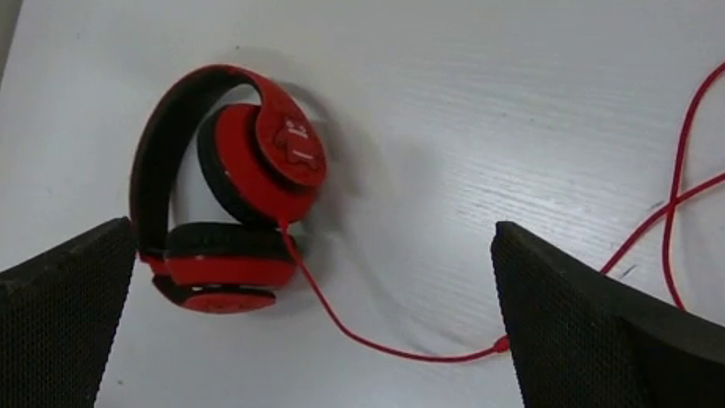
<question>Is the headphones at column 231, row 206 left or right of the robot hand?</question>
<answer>Left</answer>
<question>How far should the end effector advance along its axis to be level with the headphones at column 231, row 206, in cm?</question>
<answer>14.1 centimeters</answer>
